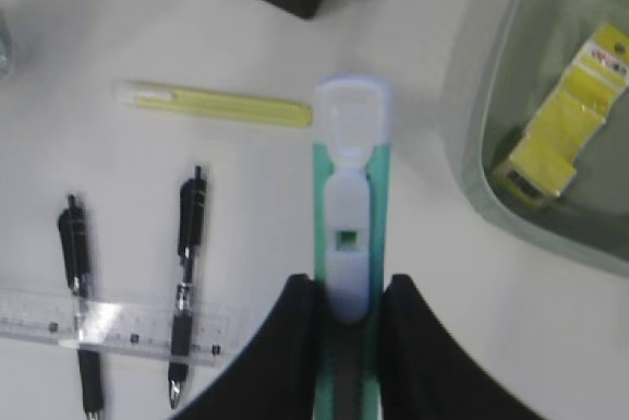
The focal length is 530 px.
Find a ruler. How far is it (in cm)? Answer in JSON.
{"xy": [120, 328], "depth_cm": 33.2}
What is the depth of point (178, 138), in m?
0.36
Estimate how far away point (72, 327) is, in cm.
33.1
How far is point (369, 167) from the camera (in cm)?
10.1
